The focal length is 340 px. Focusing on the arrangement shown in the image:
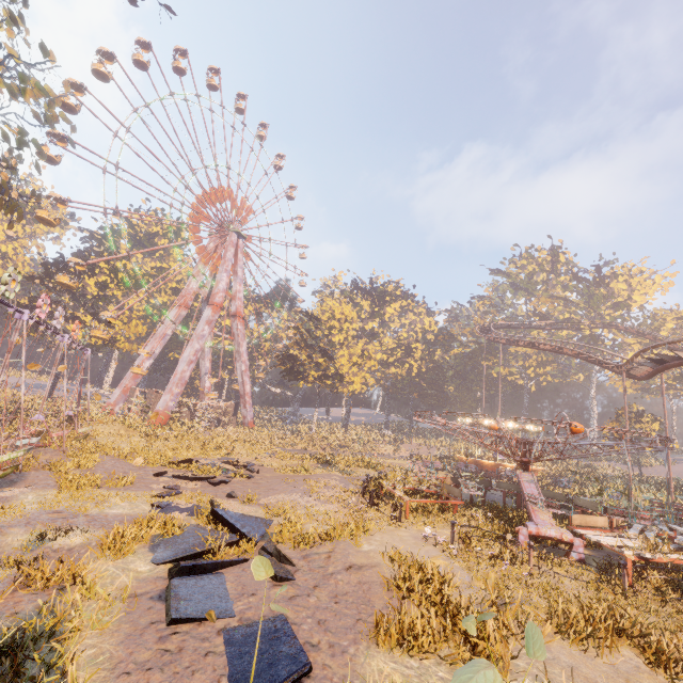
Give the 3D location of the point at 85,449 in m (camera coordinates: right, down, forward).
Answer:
(-14.09, 5.97, 18.83)

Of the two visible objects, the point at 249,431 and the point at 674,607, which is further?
the point at 249,431

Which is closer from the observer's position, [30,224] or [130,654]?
[130,654]

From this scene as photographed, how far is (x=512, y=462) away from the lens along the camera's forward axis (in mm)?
33312

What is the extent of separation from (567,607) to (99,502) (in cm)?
1289

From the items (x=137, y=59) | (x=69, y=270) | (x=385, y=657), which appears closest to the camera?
(x=385, y=657)

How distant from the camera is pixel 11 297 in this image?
12.7 metres

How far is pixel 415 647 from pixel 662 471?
5019 centimetres

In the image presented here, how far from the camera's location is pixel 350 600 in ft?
22.7

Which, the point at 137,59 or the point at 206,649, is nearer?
the point at 206,649

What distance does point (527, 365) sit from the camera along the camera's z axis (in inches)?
2648

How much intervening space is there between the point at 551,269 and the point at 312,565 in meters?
79.1

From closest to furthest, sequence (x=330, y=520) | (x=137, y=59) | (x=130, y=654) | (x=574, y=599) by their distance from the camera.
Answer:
(x=130, y=654), (x=574, y=599), (x=330, y=520), (x=137, y=59)

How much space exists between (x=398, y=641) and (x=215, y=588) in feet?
11.7

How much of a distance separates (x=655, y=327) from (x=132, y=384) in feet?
254

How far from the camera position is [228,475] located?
17.7 m

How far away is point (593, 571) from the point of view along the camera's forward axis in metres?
9.05

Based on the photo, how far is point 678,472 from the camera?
37.9 metres

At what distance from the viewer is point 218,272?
148ft

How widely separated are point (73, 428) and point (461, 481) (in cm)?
2861

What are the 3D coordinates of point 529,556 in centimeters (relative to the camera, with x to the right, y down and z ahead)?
(483, 551, 876)

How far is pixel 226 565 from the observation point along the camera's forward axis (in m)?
7.62

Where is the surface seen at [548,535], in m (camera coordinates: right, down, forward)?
(6.32, 5.93, 10.45)
